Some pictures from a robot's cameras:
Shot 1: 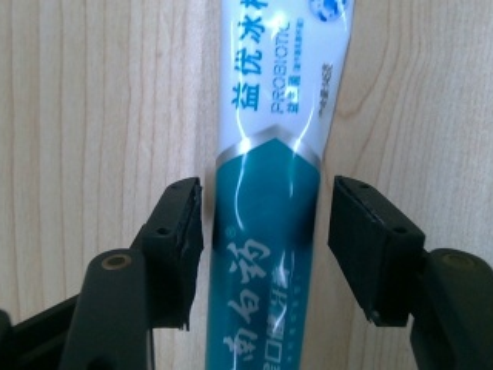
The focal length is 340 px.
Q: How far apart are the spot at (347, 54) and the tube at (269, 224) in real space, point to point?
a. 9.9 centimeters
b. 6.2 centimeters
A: b
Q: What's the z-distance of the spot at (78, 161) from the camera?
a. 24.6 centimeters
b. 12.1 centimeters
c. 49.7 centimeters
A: b
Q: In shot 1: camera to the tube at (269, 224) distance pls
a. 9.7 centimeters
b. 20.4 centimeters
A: a
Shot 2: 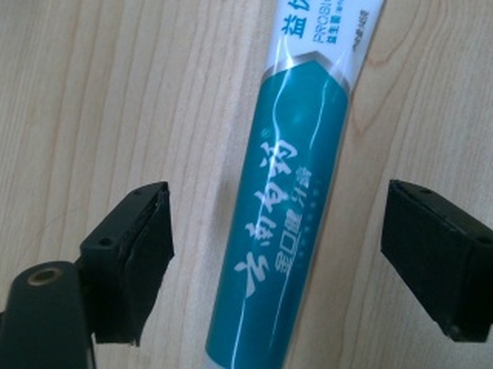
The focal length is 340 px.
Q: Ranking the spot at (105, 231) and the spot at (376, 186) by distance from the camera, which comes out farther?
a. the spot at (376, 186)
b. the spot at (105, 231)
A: a
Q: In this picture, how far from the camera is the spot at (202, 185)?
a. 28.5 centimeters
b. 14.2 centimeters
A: b
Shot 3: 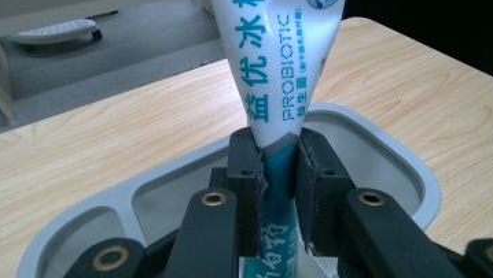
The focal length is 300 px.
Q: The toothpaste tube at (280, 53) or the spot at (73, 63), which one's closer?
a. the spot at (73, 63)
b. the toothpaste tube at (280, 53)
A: b
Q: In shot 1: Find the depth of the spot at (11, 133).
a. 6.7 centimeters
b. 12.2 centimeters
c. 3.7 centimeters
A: b
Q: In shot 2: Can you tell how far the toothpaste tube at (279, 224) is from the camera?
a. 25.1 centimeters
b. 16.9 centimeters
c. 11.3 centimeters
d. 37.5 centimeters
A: c
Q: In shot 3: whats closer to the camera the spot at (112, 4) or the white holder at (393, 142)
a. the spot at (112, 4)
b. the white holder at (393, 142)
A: b
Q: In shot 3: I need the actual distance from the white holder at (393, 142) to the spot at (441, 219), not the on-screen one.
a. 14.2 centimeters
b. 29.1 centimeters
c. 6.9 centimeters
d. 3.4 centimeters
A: a
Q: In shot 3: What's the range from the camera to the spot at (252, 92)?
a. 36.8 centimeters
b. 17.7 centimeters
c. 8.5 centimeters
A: c
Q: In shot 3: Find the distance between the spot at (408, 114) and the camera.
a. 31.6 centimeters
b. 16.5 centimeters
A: a
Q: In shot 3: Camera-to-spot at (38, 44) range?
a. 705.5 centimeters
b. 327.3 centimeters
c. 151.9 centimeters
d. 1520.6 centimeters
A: c
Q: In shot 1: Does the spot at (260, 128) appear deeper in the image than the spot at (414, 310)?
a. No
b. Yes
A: b
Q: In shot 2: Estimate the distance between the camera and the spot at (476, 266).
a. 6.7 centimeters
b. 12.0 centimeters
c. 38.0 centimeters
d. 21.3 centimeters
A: a
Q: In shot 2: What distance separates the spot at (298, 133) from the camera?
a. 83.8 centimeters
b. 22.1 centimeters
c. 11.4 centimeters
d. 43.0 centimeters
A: c
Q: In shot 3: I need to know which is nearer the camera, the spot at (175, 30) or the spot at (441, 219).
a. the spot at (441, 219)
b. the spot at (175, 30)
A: a
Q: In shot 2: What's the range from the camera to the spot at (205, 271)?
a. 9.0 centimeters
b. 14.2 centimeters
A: b
